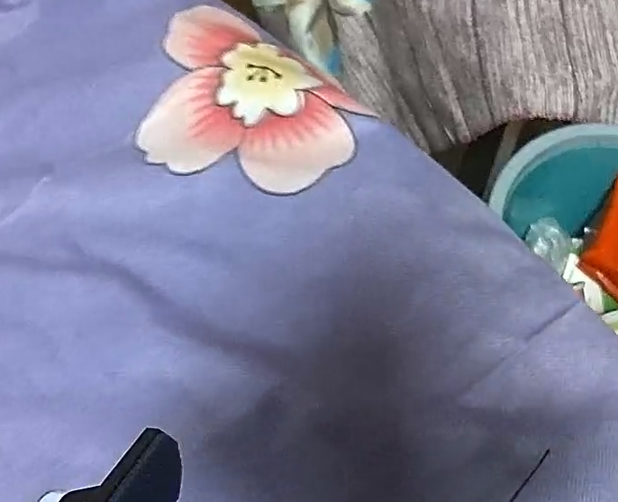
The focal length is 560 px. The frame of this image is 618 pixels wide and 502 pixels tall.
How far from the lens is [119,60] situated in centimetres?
33.4

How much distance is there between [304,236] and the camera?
0.260m

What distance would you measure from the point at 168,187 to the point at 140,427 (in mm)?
127

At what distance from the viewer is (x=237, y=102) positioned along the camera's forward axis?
306 mm

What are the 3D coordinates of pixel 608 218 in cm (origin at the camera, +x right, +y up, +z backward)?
(23.6, 2.9, -39.3)

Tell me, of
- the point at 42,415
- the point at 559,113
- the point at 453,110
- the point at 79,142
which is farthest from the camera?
the point at 453,110

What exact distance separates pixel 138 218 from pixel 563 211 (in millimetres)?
335

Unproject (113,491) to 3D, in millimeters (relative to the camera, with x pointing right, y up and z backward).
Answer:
(-36, -41, -86)

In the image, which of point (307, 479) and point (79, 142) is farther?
point (79, 142)

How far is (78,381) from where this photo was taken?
0.771ft

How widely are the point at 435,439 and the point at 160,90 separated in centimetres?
24.8

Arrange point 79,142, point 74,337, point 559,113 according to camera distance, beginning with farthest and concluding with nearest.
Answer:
point 559,113
point 79,142
point 74,337

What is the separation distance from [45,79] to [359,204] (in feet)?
0.826

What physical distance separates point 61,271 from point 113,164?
6.9 centimetres

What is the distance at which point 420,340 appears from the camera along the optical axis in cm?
22.3

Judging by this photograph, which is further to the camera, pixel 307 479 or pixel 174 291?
pixel 174 291

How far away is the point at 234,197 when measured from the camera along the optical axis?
279mm

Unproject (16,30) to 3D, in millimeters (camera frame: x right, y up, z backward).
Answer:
(-248, 182, -388)

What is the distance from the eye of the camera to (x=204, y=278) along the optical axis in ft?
0.841

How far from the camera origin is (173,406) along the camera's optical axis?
222mm

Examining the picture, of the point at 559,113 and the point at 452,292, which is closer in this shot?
the point at 452,292

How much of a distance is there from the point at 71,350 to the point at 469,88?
35.6 centimetres

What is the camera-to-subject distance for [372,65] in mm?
593
